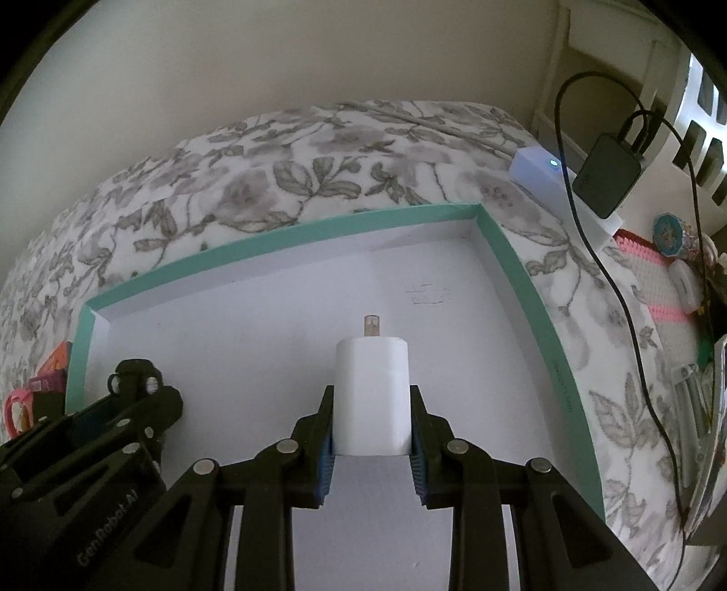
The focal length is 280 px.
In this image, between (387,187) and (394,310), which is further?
(387,187)

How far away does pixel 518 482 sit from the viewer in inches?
2.48

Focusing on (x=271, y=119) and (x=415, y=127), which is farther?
(x=271, y=119)

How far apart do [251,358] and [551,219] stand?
0.253 meters

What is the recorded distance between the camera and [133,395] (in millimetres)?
102

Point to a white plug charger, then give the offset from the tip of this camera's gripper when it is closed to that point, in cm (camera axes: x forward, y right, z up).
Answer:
(371, 400), offset (-4.0, 0.0, 1.0)

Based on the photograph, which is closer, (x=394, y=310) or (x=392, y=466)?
(x=392, y=466)

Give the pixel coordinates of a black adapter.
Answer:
[609, 177]

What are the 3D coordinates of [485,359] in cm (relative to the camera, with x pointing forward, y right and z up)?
(14.0, 6.3, -2.1)

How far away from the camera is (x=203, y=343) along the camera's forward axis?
0.480 feet

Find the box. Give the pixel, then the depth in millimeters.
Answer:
[522,273], 133 millimeters

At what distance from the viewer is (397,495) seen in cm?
11.1

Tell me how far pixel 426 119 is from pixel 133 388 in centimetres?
37.8

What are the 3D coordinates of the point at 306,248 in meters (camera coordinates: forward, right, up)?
(0.159, -0.037, 0.043)

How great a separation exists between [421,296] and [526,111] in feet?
1.574

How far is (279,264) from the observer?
0.536ft

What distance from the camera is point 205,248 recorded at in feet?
0.589

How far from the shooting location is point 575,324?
0.494 feet

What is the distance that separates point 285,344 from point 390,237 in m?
0.088

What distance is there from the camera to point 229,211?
0.646 ft
